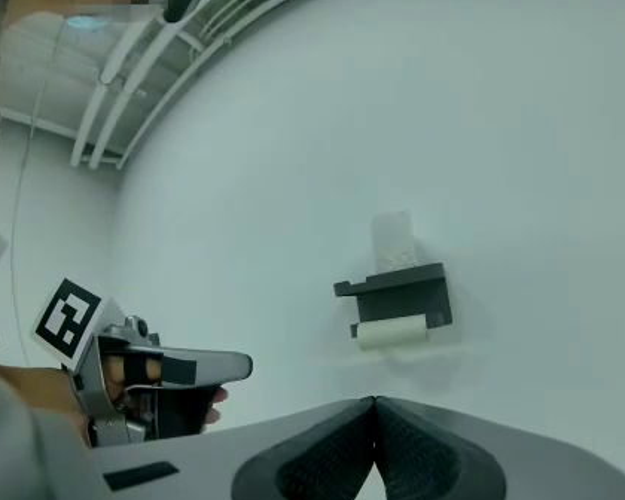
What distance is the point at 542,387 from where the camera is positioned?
192 mm

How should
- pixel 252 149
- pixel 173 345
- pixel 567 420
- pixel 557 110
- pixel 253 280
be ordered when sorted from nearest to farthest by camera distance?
pixel 567 420
pixel 557 110
pixel 253 280
pixel 252 149
pixel 173 345

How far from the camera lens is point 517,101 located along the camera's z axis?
30.5cm

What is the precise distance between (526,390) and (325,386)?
15.27 inches

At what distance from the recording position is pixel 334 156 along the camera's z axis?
52.1cm

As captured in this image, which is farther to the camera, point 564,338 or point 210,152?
point 210,152

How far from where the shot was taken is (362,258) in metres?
0.425

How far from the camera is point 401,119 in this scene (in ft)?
1.457

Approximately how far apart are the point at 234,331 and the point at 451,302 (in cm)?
55.1

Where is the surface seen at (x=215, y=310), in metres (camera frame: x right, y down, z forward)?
(-0.300, 0.171, 0.671)

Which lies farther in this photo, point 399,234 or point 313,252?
point 313,252

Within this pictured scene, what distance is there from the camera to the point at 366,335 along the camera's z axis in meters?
0.292

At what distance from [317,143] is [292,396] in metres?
0.609

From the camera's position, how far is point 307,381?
0.446 metres

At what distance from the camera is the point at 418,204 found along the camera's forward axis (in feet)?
1.261

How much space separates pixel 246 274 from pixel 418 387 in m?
0.493

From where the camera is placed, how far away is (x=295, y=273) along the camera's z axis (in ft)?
1.685

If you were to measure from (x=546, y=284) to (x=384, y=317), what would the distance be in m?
0.289

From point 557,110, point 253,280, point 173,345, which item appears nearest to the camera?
point 557,110

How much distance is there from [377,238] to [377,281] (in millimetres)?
77

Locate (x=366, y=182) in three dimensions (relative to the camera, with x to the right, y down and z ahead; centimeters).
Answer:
(10.7, -14.3, 45.7)

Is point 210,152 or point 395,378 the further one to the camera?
point 210,152

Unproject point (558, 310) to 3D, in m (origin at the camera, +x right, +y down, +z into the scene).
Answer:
(0.380, 0.081, 0.207)
